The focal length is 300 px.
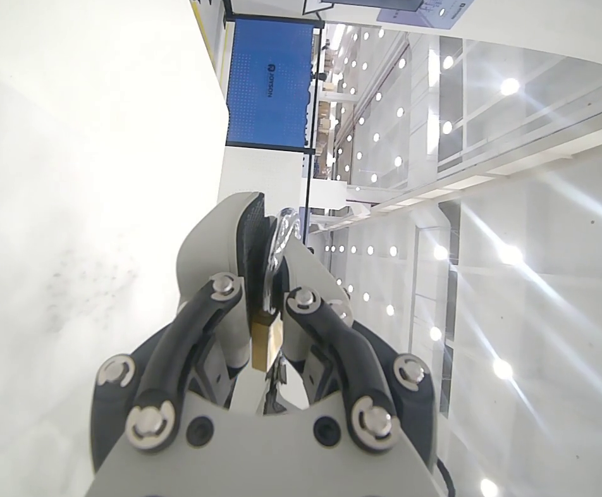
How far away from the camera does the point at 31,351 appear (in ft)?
0.583

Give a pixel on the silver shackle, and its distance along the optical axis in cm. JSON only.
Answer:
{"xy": [282, 231], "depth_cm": 12.1}

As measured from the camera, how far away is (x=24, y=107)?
14.0 centimetres

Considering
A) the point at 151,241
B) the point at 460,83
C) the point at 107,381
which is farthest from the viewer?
the point at 460,83

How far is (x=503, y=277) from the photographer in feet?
13.741

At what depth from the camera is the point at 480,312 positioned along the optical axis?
4.444m

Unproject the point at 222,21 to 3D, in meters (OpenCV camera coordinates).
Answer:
(-0.883, -2.607, 3.151)

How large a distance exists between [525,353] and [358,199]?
11.046 ft

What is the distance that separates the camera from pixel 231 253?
10.2 cm

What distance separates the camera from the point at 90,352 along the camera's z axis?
25.1 centimetres

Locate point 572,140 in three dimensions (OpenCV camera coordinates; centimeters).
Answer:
(296.5, -116.5, 331.0)

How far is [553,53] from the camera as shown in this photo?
11.163ft

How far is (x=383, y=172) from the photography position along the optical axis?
19.397 ft

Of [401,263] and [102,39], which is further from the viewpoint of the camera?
[401,263]

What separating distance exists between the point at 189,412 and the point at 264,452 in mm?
18

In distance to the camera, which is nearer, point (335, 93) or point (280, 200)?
point (280, 200)

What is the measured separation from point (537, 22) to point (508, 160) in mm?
1513

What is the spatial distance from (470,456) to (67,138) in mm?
5700
